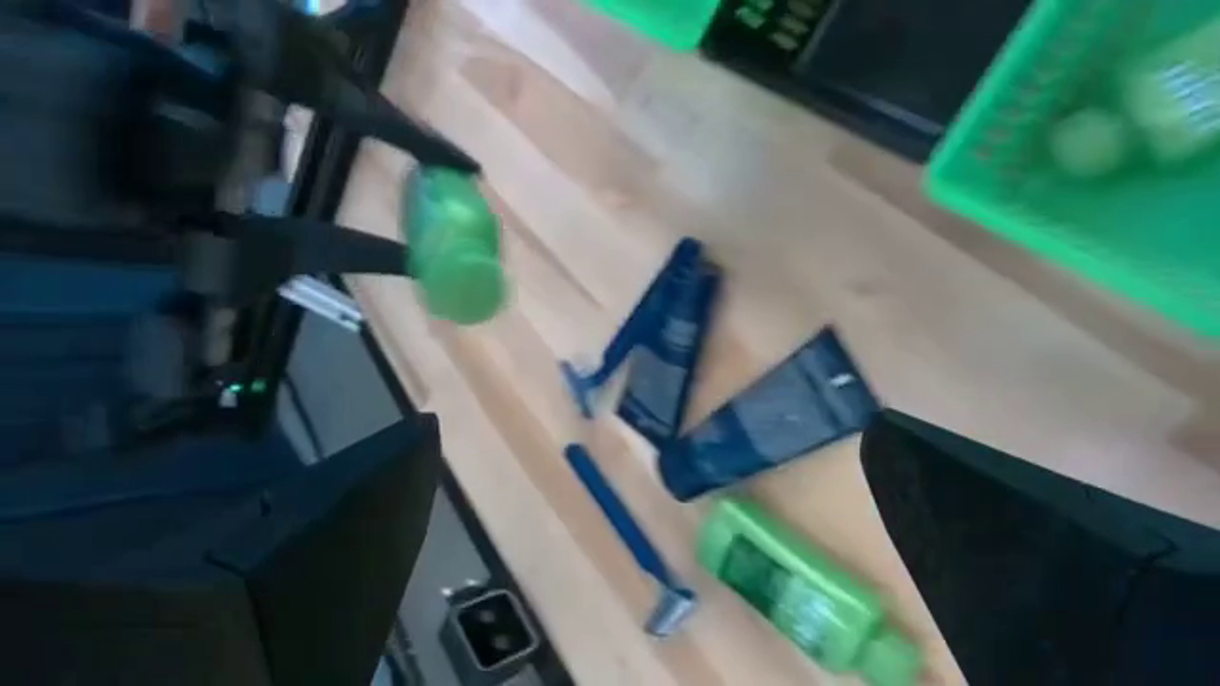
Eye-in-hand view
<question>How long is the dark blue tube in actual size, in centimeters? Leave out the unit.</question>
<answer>9.8</answer>
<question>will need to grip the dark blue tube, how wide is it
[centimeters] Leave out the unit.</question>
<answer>3.5</answer>
